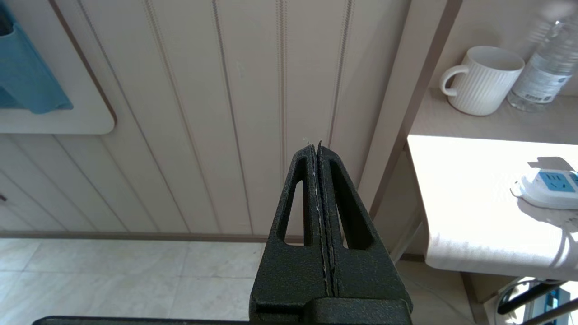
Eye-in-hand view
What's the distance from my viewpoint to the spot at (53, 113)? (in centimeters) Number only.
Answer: 70.8
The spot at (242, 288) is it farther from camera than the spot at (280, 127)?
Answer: yes
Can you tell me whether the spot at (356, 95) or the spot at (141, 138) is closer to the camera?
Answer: spot at (356, 95)
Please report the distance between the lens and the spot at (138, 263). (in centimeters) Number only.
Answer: 107.9
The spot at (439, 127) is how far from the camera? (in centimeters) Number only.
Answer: 51.6
